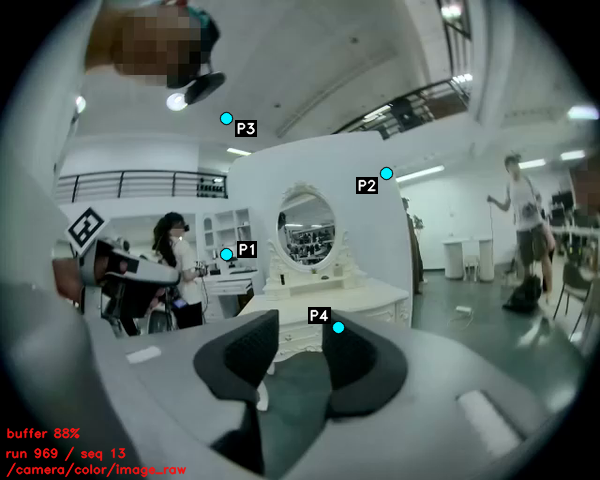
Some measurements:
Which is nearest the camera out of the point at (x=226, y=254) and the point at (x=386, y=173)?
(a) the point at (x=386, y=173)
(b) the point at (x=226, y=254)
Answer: a
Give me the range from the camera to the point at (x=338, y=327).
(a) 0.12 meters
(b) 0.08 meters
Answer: b
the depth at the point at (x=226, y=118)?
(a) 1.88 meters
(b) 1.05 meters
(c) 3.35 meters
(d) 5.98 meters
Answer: c
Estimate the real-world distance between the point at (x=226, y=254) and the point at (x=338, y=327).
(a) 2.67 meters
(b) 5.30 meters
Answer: a
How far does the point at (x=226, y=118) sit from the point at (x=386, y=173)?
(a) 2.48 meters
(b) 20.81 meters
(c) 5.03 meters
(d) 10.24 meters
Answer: c
